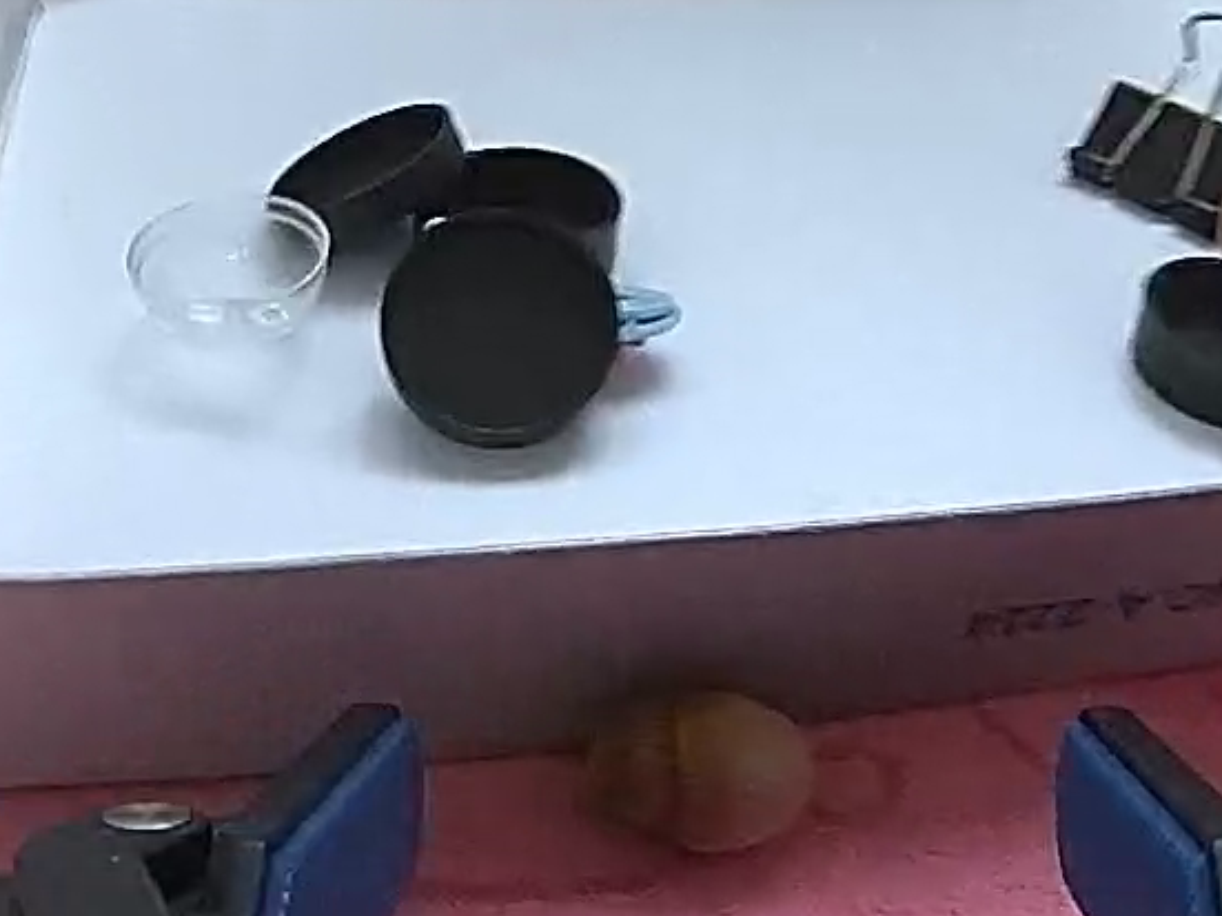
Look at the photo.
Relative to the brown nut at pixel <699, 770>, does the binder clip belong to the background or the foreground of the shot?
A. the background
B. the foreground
A
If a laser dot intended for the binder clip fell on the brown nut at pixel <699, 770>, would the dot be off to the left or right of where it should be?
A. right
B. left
B
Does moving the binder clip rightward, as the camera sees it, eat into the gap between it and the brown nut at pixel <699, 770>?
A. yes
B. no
B
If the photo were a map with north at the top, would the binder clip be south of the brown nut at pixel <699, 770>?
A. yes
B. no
B
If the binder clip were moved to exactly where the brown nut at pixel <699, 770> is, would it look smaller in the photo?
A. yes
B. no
B
